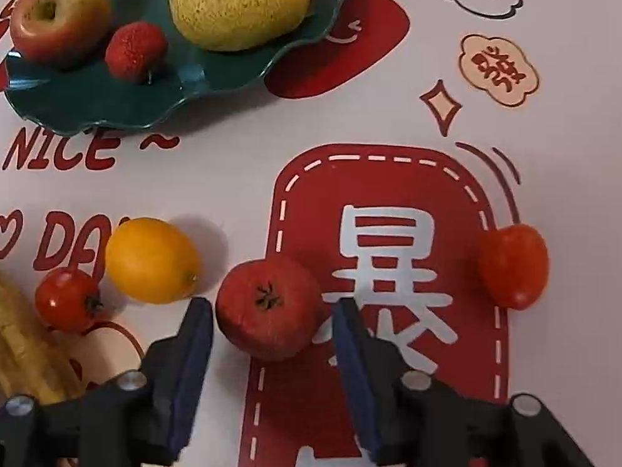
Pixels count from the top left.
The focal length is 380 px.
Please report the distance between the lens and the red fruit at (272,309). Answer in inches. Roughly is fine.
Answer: Around 4 inches
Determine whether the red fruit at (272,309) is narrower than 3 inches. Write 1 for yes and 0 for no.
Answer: 1
